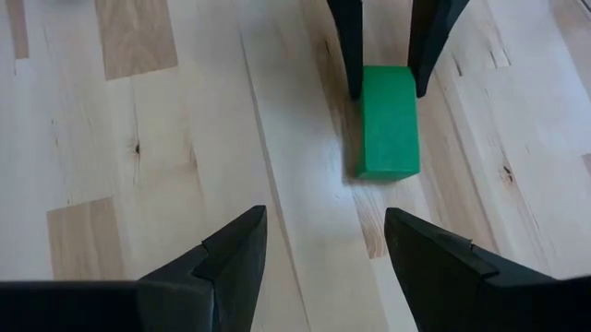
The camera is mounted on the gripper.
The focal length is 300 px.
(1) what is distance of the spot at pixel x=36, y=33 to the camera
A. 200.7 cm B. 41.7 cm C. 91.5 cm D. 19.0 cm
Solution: D
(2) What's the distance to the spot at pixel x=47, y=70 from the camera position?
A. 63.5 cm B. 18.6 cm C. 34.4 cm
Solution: B
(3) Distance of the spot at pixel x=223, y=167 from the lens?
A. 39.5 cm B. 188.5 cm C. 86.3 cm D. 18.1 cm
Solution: D
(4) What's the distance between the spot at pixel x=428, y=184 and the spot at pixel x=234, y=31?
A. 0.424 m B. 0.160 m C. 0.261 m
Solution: B
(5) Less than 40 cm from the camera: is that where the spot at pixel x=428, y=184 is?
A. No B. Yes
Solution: B
